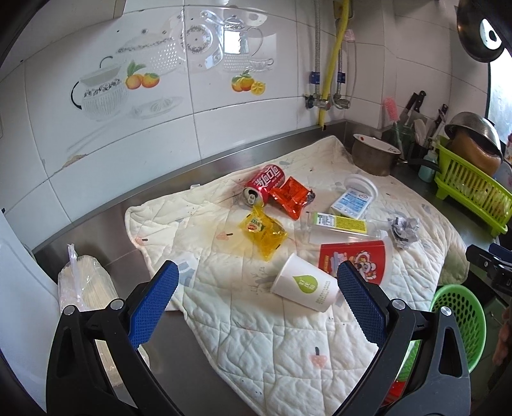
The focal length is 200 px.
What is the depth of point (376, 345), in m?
0.196
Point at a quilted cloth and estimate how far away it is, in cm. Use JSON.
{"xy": [290, 358], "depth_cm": 20.3}
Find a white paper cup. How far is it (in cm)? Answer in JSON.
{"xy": [299, 282], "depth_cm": 24.0}
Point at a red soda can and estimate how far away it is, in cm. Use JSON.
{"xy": [271, 176], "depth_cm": 45.3}
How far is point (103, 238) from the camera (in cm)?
31.1
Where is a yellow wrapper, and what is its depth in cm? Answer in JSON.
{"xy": [265, 231], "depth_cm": 32.9}
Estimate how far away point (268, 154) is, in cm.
51.8
